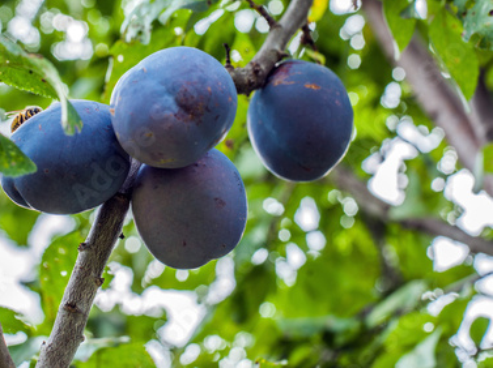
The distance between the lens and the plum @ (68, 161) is 0.295 m.
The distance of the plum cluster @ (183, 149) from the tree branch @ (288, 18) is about 0.096 m.
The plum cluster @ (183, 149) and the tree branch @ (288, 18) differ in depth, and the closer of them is the plum cluster.
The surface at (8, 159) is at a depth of 0.262 m.
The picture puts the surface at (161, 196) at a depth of 0.302 m.
